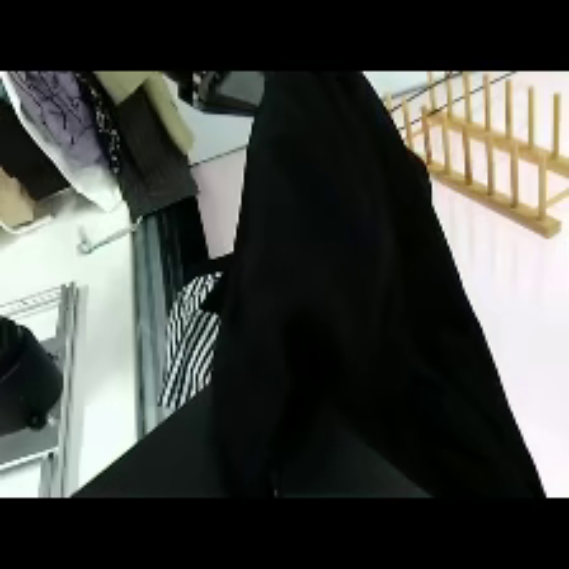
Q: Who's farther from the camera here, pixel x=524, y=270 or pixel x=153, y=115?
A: pixel x=153, y=115
